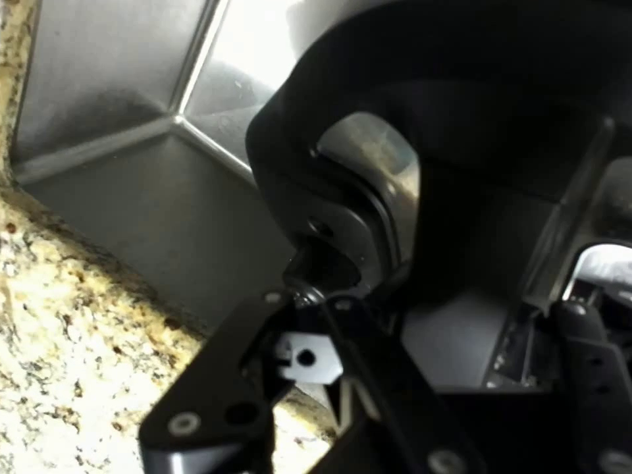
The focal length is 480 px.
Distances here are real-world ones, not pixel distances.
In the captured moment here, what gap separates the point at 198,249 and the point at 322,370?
171 millimetres

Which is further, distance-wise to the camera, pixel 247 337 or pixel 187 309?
pixel 187 309

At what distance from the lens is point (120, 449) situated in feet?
0.918

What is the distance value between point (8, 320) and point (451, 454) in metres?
0.267

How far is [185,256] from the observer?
26.7cm

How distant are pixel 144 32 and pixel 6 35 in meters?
0.092

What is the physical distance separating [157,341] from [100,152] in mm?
131

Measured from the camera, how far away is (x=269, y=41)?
31.1 centimetres

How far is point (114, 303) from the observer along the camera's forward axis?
0.229m

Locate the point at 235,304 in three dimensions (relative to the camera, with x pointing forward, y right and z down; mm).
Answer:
(258, -43, 36)

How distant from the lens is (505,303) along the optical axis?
0.412 feet

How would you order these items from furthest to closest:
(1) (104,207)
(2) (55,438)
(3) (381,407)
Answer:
1. (2) (55,438)
2. (1) (104,207)
3. (3) (381,407)

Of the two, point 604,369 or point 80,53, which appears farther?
point 80,53

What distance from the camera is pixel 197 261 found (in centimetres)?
26.8

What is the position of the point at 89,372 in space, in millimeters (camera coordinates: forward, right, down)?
(259, -119, 71)

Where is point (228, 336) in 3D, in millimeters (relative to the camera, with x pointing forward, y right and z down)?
(114, -20, 23)

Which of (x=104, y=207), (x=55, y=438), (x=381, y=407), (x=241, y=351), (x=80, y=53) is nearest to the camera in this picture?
(x=381, y=407)

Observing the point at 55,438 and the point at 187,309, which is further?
the point at 55,438

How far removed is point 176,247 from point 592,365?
0.221 metres

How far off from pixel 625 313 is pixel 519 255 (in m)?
0.035

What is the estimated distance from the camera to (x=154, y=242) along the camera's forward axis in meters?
0.263

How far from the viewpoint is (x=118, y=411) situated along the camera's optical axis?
0.868 ft

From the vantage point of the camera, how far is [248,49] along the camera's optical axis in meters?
0.317
